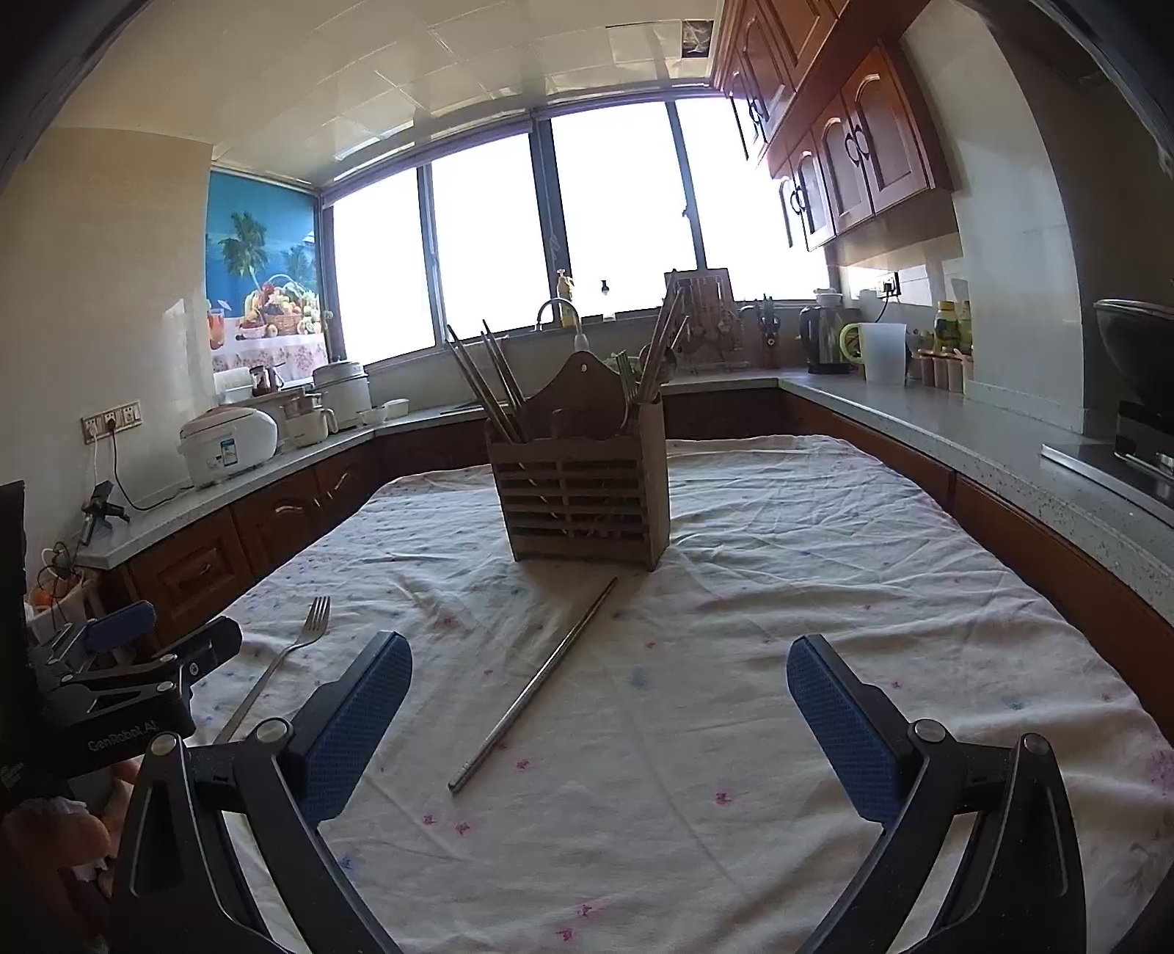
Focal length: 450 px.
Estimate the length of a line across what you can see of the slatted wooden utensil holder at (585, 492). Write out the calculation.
Real size ≈ 19.2 cm
Edges: (572, 354), (581, 558)
Size in the image = √((581 - 572)² + (558 - 354)²) = 204 px
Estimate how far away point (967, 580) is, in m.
0.257
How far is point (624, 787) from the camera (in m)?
0.180
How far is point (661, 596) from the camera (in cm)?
33.8
